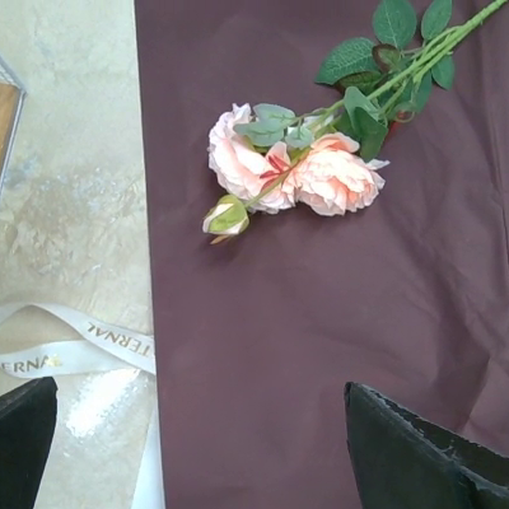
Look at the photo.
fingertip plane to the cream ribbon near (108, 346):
13.9 cm
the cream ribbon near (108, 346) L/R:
left
